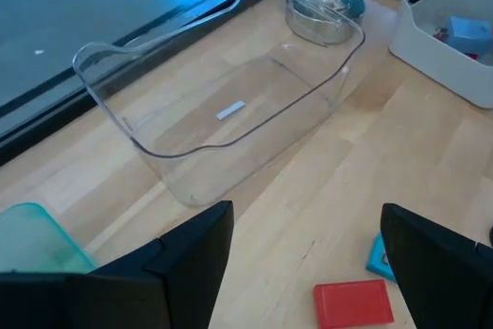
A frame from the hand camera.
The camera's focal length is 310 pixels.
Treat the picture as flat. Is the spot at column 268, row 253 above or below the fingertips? Below.
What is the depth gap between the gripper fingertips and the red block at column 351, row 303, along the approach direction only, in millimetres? Approximately 102 millimetres.
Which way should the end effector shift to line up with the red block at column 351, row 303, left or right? Right.
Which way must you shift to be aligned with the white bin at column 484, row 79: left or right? Right.
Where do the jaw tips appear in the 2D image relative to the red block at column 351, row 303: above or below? Above.
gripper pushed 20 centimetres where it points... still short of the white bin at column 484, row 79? Yes.
